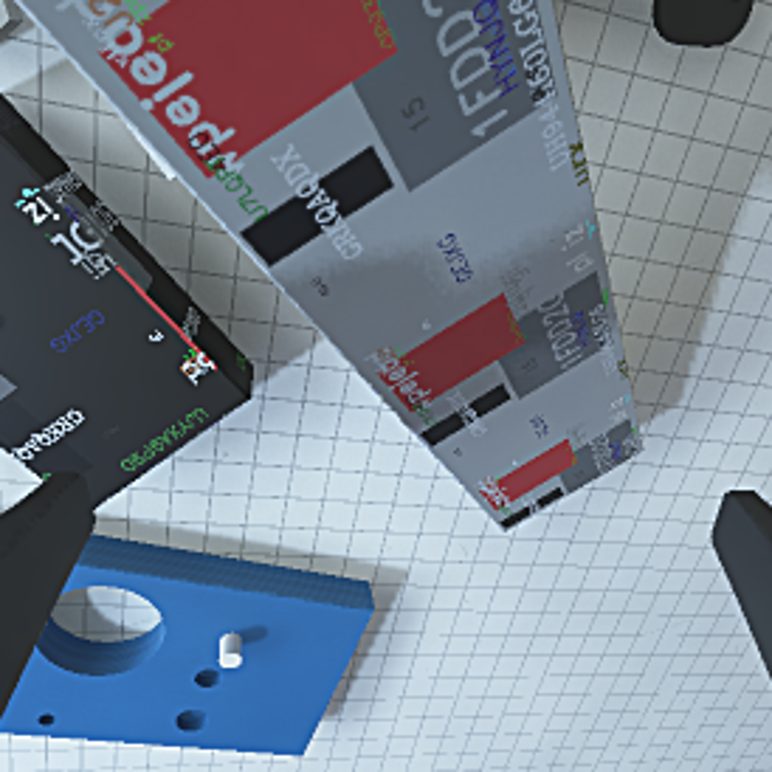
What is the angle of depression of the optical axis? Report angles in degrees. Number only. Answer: 61
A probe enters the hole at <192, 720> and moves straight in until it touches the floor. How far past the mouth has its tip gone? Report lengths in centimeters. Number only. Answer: 0.4
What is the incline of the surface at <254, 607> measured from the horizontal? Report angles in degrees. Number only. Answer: 2
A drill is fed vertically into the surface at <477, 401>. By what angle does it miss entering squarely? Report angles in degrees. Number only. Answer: 26
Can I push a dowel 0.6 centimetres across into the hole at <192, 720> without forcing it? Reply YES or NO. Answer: YES
